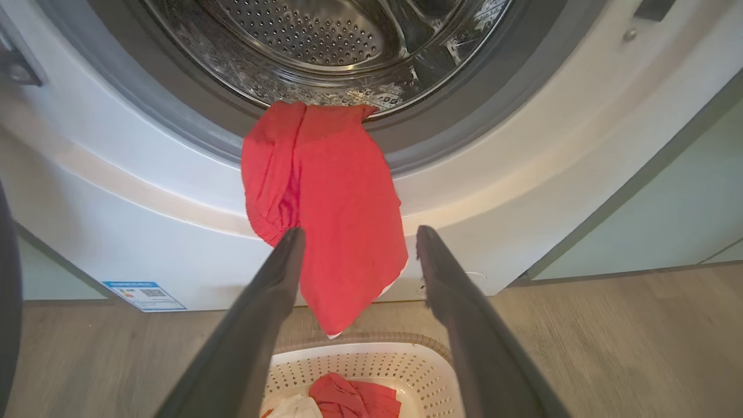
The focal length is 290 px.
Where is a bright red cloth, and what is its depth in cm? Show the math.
Location: (331, 220)
Edge pixels: (256, 233), (396, 194)
Size in pixels = √((396 − 256)² + (233 − 194)²) = 145 px
Real size ≈ 13.3 cm
Distance = focal length × real size ÷ size in pixels = 290 × 13.3 ÷ 145 = 26.6 cm
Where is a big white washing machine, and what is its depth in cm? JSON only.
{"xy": [552, 173], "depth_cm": 26.4}
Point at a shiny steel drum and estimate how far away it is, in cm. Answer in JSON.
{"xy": [314, 35], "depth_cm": 50.0}
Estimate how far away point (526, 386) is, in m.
0.052
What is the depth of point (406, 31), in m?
0.498
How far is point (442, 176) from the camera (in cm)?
28.4
